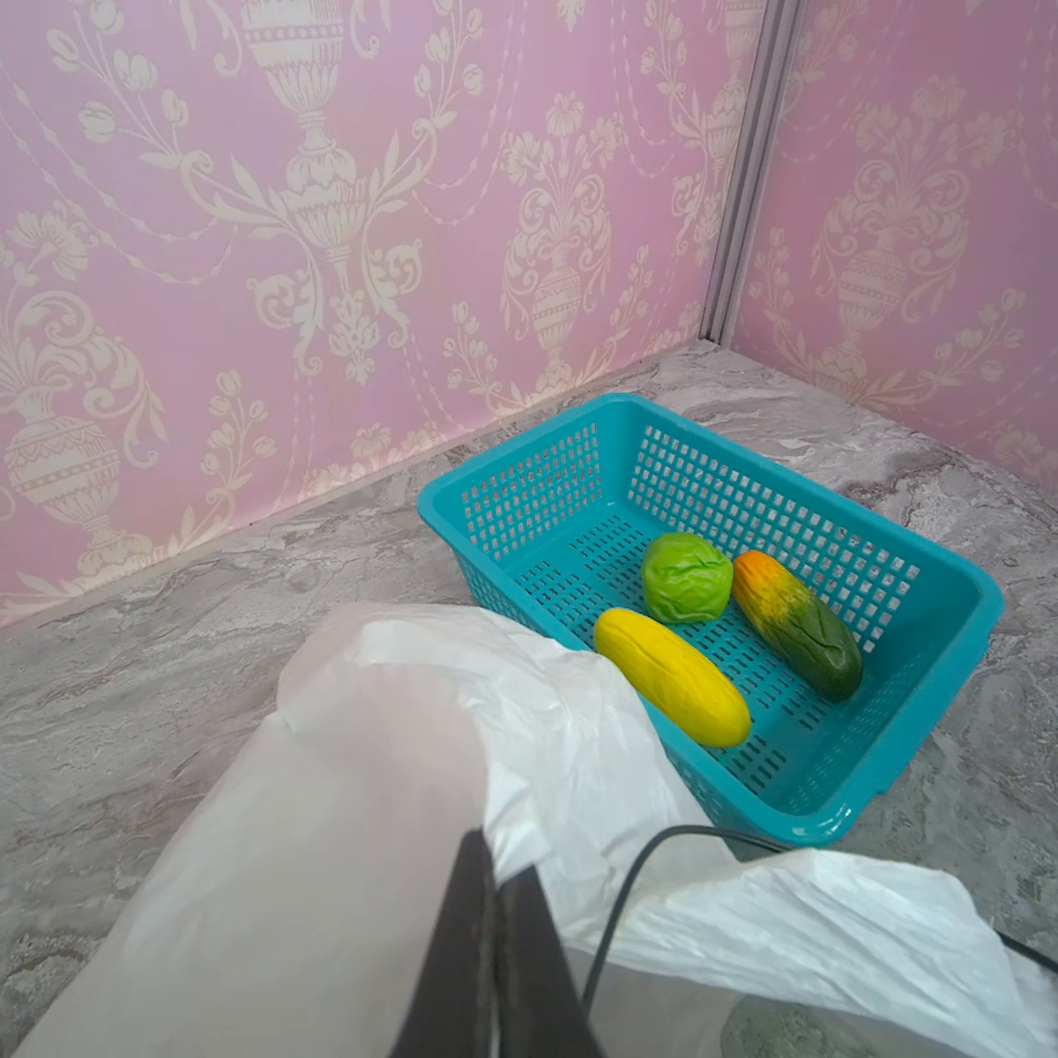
grip width for the green fruit at column 689, row 570:
7 cm
the teal basket at column 547, row 516/the green fruit at column 689, row 570 farther from lens:
the teal basket
direct distance the green fruit at column 689, row 570–the teal basket at column 547, row 516:
16 cm
camera depth of the yellow oblong fruit at column 665, row 666:
42 cm
